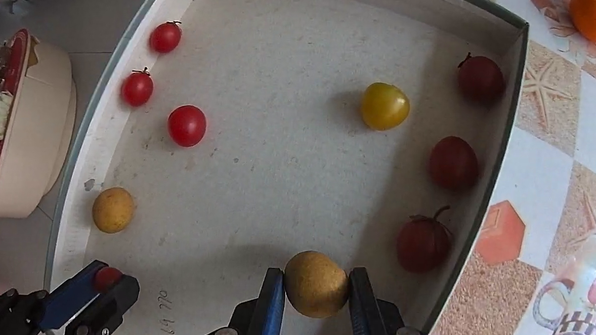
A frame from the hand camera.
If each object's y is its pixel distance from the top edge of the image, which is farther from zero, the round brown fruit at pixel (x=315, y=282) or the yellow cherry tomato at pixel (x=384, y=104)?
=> The round brown fruit.
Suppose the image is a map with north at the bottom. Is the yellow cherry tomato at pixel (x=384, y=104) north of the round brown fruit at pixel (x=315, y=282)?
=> No.
